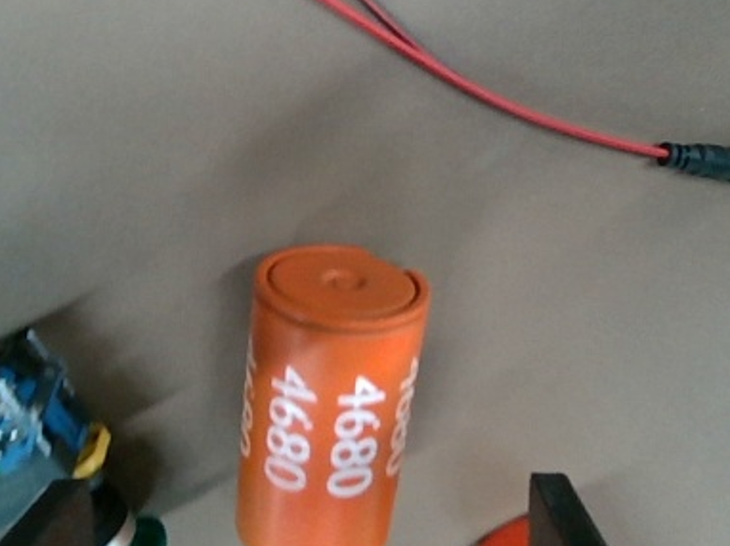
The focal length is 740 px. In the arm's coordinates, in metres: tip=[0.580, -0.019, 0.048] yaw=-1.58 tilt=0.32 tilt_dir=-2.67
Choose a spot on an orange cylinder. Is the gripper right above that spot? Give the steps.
Orange cylinder: pixel (329, 415)
Where the gripper would land: (308, 447)
Offset right in the picture ≈ 0.006 m
Offset up in the picture ≈ 0.009 m
Picture right, in the arm's axes = (cos(yaw), sin(yaw)) = (cos(-1.58), sin(-1.58)) = (-0.009, -1.000)
Picture up, in the arm's axes = (-sin(yaw), cos(yaw)) = (1.000, -0.009)
Move = offset right · picture right + offset up · picture up = 0.006 · (-0.009, -1.000) + 0.009 · (1.000, -0.009) = (0.009, -0.006) m
Goal = tip + move = (0.580, -0.019) + (0.009, -0.006) = (0.589, -0.025) m
Distance to move = √(0.009² + (-0.006)²) = 0.011 m
Lined up (within 0.02 m)? 0.011 < 0.02, so yes
